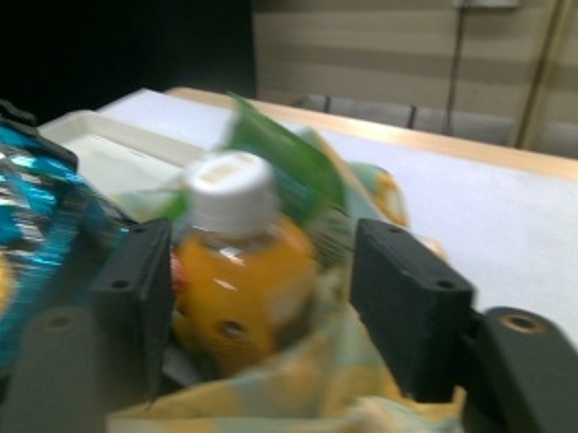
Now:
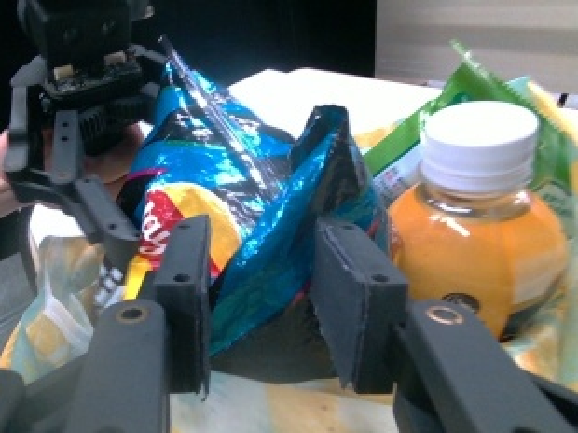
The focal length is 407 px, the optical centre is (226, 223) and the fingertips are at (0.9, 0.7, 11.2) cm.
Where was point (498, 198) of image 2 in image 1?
[252, 237]
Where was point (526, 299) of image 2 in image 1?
[277, 319]
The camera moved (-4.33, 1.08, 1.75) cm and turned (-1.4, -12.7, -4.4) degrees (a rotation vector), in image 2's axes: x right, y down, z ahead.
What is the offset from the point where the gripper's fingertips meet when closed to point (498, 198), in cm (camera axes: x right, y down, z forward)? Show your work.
Match in image 1: (252, 237)
Lens distortion: small
Corrected for the turn = (252, 237) rotated by (1.4, 12.7, 4.4) degrees = (344, 233)
Parallax in x = 344 − 498 = -154 px
Pixels from centre = 344 − 226 = 118 px
Depth = (focal length × move right − pixels from centre × move ahead) ÷ parallax = (407 × (-4.33) − 118 × 1.75) ÷ (-154) = (-1762.31 − 206.5) ÷ (-154) = -1968.81 ÷ (-154) = 12.8 cm
Right of the camera = (x − centre x) × depth ÷ focal length = (498 − 226) × 12.8 ÷ 407 = 8.6 cm
Down from the camera = (y − centre y) × depth ÷ focal length = (198 − 223) × 12.8 ÷ 407 = -0.8 cm
From the fingertips = (right, down, depth) − fingertips = (8.6, -0.8, 12.8) − (0.9, 0.7, 11.2) = (7.7, -1.5, 1.6) cm
Between the fingers? no
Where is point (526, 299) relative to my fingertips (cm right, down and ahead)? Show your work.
Match in image 1: (277, 319)
Lens distortion: small
Corrected for the turn = (277, 319) rotated by (1.4, 12.7, 4.4) degrees = (364, 321)
Parallax in x = 364 − 526 = -162 px
Pixels from centre = 364 − 226 = 138 px
Depth = (focal length × move right − pixels from centre × move ahead) ÷ parallax = (407 × (-4.33) − 138 × 1.75) ÷ (-162) = (-1762.31 − 241.5) ÷ (-162) = -2003.81 ÷ (-162) = 12.4 cm
Right of the camera = (x − centre x) × depth ÷ focal length = (526 − 226) × 12.4 ÷ 407 = 9.1 cm
Down from the camera = (y − centre y) × depth ÷ focal length = (299 − 223) × 12.4 ÷ 407 = 2.3 cm
From the fingertips = (right, down, depth) − fingertips = (9.1, 2.3, 12.4) − (0.9, 0.7, 11.2) = (8.2, 1.6, 1.2) cm
Between the fingers? no
